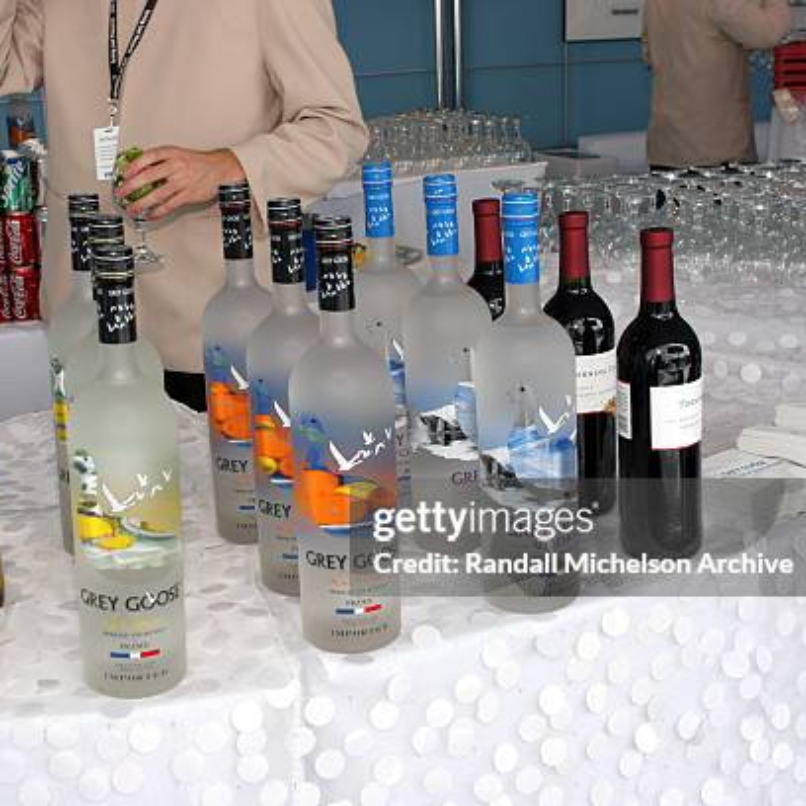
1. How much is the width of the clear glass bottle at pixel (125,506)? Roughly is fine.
Maybe 0.1 metres.
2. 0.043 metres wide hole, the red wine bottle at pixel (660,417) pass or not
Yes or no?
No.
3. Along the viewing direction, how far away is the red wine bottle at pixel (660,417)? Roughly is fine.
It's 1.9 metres away.
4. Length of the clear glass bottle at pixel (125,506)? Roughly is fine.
About 0.4 metres.
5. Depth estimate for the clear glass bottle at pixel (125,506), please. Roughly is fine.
Estimated at 1.8 metres.
